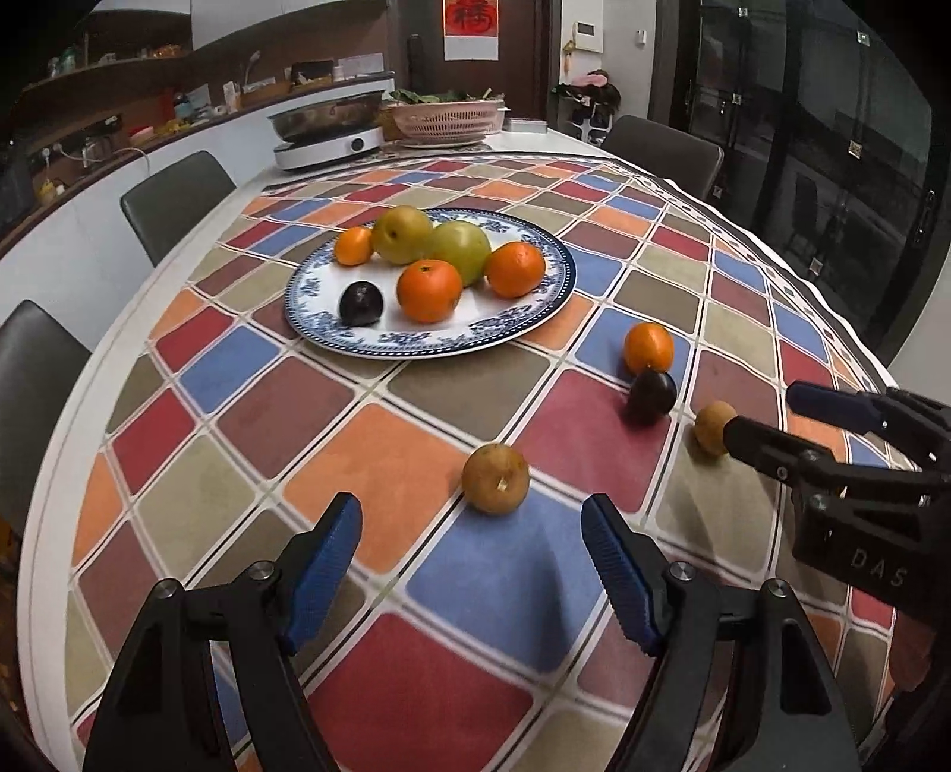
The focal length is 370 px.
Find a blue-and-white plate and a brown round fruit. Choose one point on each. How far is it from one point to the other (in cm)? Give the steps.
Blue-and-white plate: at (487, 320), depth ~ 21.5 cm
Brown round fruit: at (497, 478), depth ~ 13.4 cm
Difference in the image plane ~ 7.8 cm
Depth difference = 21.5 - 13.4 = 8.1 cm
Straight-line distance = sqrt(difference in the image plane**2 + depth difference**2) = sqrt(7.8**2 + 8.1**2) = 11.2 cm
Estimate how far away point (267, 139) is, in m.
1.254
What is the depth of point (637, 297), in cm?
25.2
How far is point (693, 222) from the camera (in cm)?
38.7
